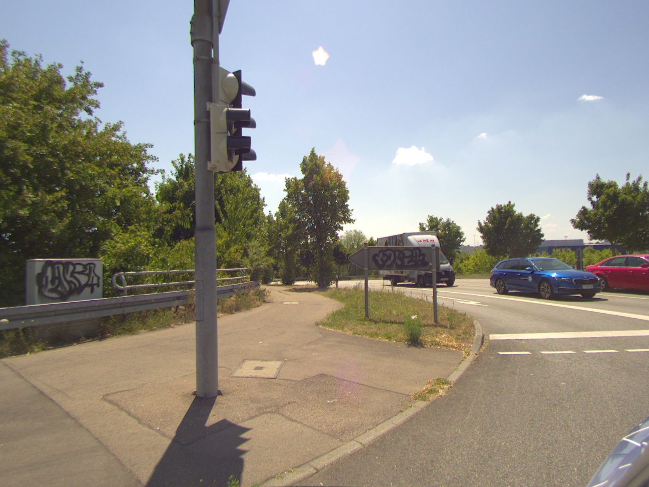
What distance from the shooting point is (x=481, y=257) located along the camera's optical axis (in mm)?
72755

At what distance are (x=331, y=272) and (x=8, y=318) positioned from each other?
1950 cm

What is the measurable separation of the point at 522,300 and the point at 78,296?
42.1 feet

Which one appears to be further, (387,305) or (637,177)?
(637,177)

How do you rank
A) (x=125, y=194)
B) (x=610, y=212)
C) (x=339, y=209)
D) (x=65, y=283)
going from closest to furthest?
(x=65, y=283) → (x=125, y=194) → (x=339, y=209) → (x=610, y=212)

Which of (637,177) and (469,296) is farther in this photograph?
(637,177)

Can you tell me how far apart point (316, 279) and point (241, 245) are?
10.1 meters

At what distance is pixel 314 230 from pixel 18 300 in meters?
19.3

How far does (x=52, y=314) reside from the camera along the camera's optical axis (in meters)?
6.27

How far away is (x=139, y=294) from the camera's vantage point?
764cm

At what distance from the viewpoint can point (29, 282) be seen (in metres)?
6.51

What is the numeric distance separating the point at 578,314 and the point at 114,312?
402 inches

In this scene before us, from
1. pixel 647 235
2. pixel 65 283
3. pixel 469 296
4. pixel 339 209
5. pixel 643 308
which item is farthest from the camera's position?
pixel 647 235

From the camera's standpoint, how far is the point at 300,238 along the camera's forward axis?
80.7 ft

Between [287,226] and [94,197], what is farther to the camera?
[287,226]

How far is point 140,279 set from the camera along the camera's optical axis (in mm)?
8270

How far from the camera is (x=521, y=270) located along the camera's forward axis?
15659 mm

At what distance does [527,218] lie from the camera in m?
47.7

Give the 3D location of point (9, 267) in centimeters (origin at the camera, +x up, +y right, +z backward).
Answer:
(-43, -576, -719)

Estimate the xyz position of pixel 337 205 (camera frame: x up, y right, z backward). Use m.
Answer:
(2.20, 0.77, -24.19)

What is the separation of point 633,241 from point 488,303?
38.6 meters

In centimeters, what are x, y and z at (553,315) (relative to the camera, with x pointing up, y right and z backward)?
(-166, 545, -982)

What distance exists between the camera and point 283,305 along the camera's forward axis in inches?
462
